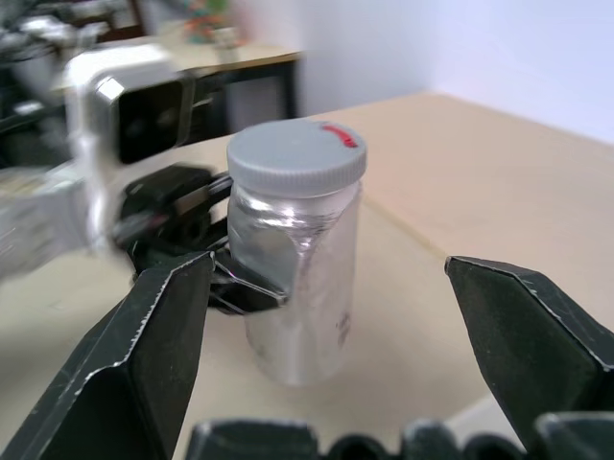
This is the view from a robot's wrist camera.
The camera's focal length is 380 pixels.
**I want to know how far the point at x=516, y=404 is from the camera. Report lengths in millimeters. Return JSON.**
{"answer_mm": 74}

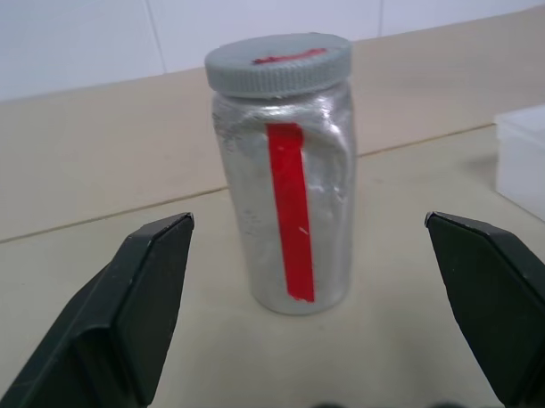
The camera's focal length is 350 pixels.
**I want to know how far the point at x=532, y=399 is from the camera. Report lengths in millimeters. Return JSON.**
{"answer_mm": 64}

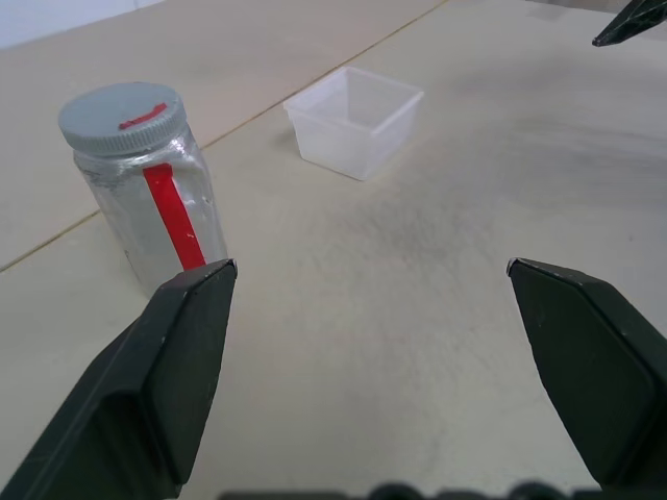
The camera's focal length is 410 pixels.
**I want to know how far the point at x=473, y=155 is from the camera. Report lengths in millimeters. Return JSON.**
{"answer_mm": 341}

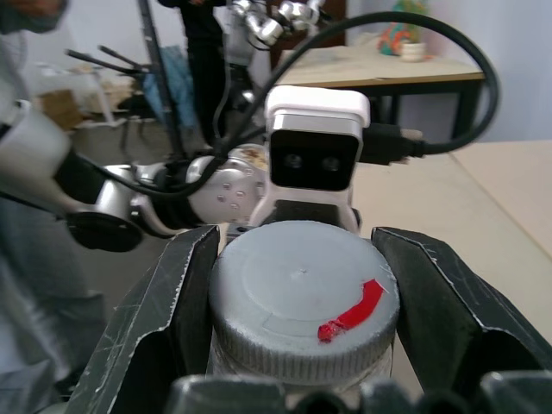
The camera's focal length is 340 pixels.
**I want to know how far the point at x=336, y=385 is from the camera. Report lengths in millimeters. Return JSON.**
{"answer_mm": 70}

